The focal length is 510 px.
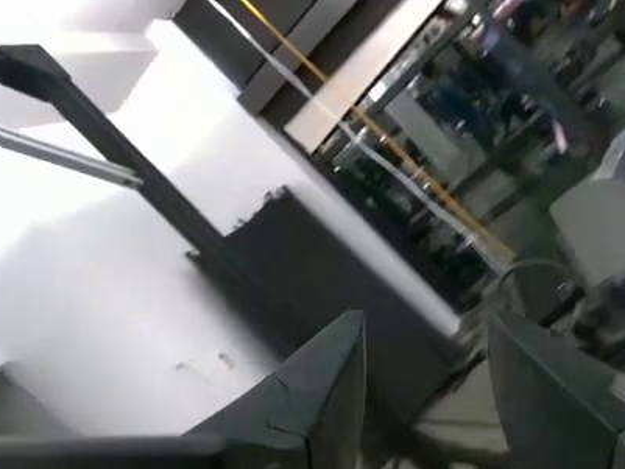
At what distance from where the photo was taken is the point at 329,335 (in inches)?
3.57

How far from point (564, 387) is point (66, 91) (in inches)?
32.41

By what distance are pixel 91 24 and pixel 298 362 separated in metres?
4.041

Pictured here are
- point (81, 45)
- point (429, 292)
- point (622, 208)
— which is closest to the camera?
point (622, 208)

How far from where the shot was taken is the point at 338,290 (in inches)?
140.42

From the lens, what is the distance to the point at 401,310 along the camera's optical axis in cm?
351.3

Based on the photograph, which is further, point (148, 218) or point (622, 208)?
point (148, 218)

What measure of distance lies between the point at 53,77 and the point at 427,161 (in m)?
3.376

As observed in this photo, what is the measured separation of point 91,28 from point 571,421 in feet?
13.459

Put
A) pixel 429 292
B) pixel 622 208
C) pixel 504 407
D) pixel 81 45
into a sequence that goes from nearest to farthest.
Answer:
1. pixel 504 407
2. pixel 622 208
3. pixel 81 45
4. pixel 429 292

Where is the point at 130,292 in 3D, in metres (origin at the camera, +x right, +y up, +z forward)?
(-1.086, -0.352, 3.231)

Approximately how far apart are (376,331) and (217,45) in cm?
246.2

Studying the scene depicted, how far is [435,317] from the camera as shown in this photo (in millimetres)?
3787

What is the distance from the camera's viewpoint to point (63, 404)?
3.575 meters

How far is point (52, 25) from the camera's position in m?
3.355

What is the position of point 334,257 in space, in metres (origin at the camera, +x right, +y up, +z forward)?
(0.172, -0.171, 3.671)

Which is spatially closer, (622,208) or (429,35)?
(622,208)

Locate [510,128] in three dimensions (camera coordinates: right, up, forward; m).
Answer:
(1.480, 0.793, 3.614)

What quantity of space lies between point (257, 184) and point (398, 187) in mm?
1093

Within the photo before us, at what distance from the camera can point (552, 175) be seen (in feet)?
11.739

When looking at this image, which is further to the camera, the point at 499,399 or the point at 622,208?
the point at 622,208

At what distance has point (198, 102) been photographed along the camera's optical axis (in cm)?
394.2

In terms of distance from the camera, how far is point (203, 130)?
3.932m
